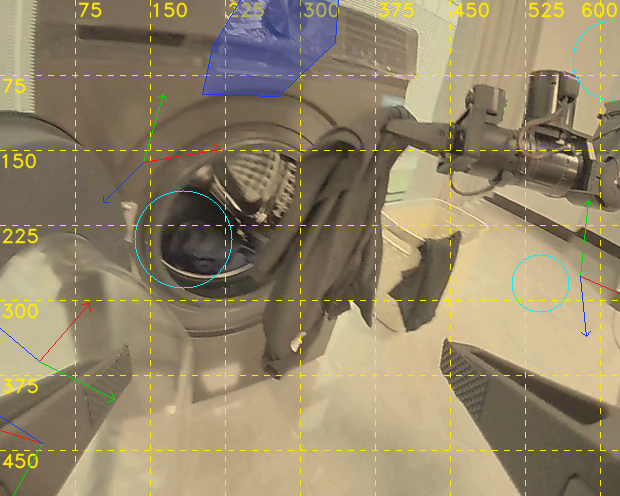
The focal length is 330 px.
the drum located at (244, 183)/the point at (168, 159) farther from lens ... the drum located at (244, 183)
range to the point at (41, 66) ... 24 cm
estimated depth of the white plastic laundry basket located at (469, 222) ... 116 cm
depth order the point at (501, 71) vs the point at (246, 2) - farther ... the point at (501, 71)
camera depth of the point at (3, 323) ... 14 cm
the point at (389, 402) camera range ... 86 cm
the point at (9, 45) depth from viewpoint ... 60 cm
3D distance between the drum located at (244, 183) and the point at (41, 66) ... 61 cm
